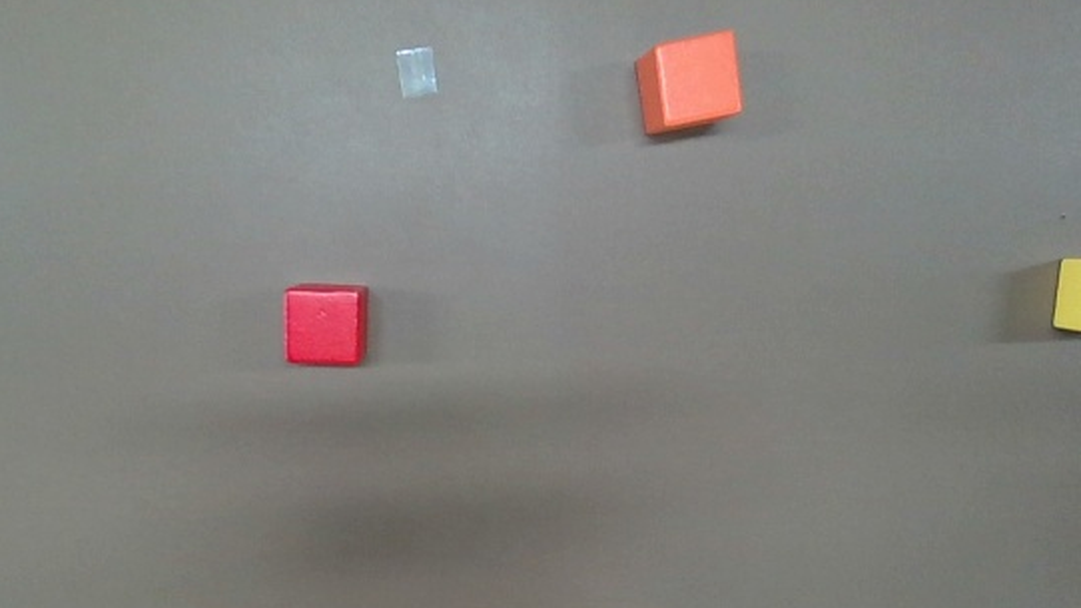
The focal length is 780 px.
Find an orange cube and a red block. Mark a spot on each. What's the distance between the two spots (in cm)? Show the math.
Orange cube: pixel (689, 76), depth ≈ 47.5 cm
Red block: pixel (326, 315), depth ≈ 50.1 cm
Offset across the image ≈ 27.0 cm
Depth offset = 50.1 - 47.5 = 2.6 cm
Straight-line distance = sqrt(offset across the image^2 + depth offset^2) = sqrt(27.0^2 + 2.6^2) = 27.1 cm
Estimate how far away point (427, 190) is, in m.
0.53
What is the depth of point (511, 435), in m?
0.57
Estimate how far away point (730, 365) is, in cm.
56.1
